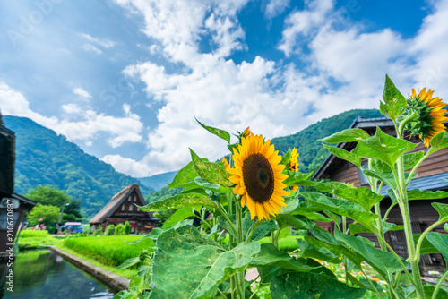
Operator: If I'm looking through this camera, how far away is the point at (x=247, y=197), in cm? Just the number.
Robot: 56.5
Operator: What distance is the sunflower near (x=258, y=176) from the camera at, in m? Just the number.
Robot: 0.580
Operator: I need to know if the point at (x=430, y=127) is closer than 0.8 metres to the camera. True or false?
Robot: True
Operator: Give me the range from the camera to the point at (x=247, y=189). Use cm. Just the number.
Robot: 56.9
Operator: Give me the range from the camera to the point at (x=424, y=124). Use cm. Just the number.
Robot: 60.6
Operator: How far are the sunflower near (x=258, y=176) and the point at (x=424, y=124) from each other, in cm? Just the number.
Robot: 40.6
